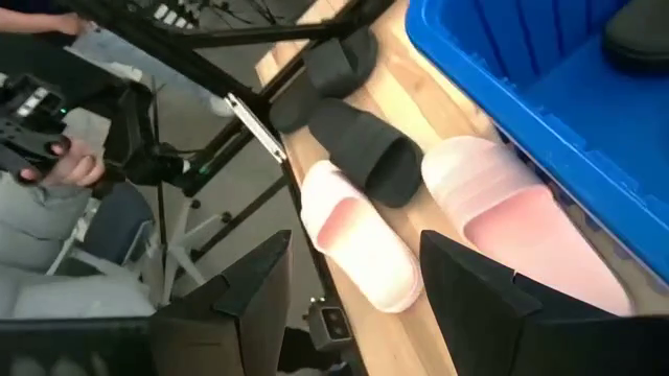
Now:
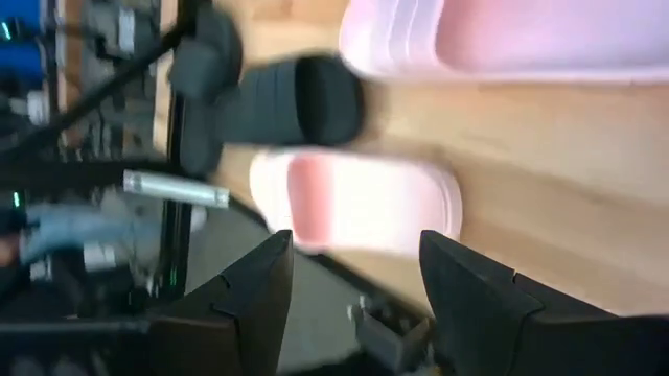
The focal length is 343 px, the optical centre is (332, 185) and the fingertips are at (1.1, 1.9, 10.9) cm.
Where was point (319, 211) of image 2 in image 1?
[336, 233]
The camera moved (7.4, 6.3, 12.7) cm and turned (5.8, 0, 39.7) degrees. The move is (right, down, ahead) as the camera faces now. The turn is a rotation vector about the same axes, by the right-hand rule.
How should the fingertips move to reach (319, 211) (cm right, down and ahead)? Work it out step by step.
In image 1: (336, 233)
Lens distortion: small
Corrected for the turn = (336, 233) rotated by (-5.8, 0, -39.7) degrees = (378, 252)
Parallax in x = 378 - 319 = 59 px
Pixels from centre = 378 - 332 = 46 px
Depth = (focal length * move right - pixels from centre * move ahead) / parallax = (343 * 7.4 - 46 * 12.7) / 59 = (2538.2 - 584.2) / 59 = 1954 / 59 = 33.1 cm
Right of the camera = (x - centre x) * depth / focal length = (319 - 332) * 33.1 / 343 = -1.3 cm
Down from the camera = (y - centre y) * depth / focal length = (211 - 185) * 33.1 / 343 = 2.5 cm
From the fingertips = (right, down, depth) - fingertips = (-1.3, 2.5, 33.1) - (1.1, 1.9, 10.9) = (-2.4, 0.6, 22.2) cm
Would closing now pinch that exact spot? no
